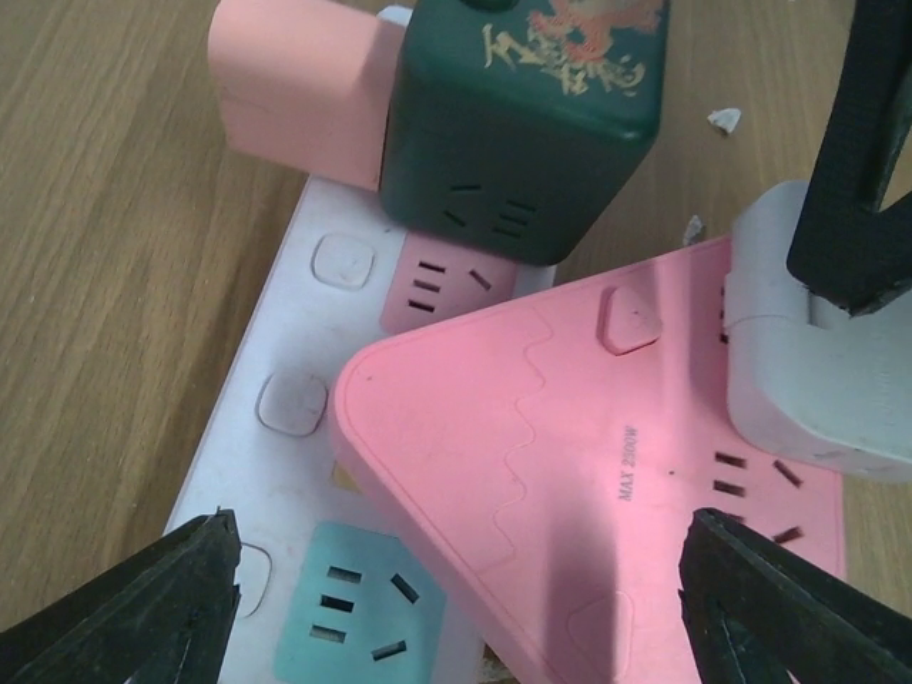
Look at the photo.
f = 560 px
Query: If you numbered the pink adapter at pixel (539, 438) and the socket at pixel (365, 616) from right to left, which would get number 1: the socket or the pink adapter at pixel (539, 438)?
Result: The pink adapter
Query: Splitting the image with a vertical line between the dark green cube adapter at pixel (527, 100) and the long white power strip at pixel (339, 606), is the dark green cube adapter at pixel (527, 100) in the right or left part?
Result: Right
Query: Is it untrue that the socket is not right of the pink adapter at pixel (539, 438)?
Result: No
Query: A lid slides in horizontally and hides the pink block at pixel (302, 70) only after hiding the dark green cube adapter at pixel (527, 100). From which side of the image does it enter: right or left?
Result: Right
